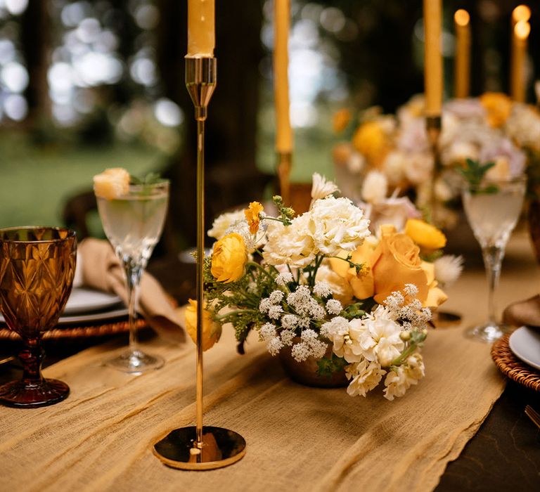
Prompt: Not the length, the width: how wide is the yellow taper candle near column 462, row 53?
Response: Looks like 24 mm.

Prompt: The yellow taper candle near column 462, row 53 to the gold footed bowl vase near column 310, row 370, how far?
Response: Roughly 991 mm in a straight line.

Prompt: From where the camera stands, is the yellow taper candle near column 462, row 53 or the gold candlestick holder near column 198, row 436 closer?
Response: The gold candlestick holder is closer.

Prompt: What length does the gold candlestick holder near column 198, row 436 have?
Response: It comes to about 329 mm.

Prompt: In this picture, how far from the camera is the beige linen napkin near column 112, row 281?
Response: The depth is 1203 mm.

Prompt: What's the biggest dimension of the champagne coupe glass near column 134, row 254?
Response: Best guess, 185 mm.

